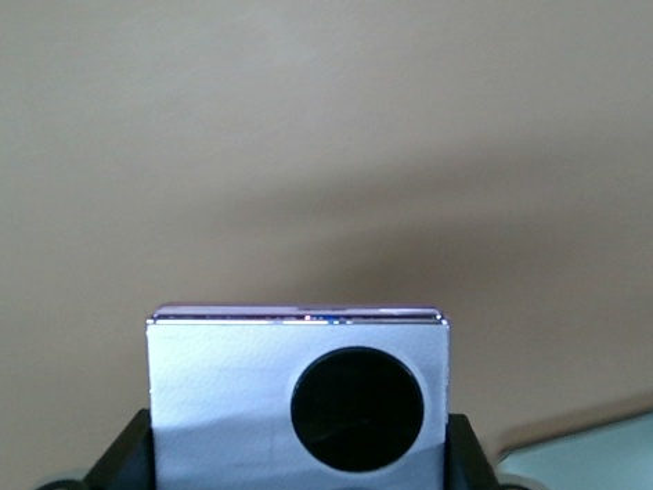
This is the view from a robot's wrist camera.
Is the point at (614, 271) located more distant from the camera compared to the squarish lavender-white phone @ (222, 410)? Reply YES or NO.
YES.
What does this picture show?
A pale, squarish phone-like device with a round black panel is between dark gripper fingers, against a plain beige-grey surface, with part of a pale teal object at the lower right.
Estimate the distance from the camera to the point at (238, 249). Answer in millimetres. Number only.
406
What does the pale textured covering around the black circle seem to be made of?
Leather or a leather-like material
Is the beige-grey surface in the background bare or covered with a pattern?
Bare, with only soft shadows
